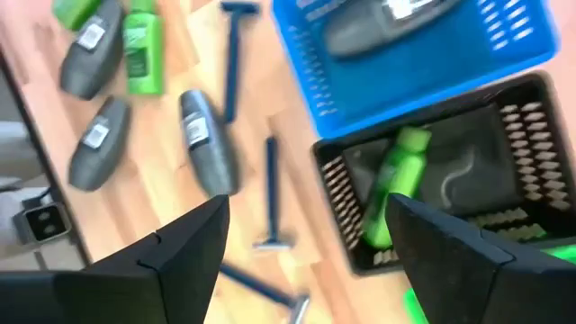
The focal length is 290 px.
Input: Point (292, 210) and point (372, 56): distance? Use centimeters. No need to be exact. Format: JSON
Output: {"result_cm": 16}
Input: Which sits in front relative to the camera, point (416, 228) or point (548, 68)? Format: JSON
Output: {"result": "point (416, 228)"}
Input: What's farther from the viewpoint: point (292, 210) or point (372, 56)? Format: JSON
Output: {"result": "point (292, 210)"}
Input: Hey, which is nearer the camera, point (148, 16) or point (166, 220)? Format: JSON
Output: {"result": "point (148, 16)"}
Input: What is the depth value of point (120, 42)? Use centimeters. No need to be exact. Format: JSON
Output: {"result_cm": 32}
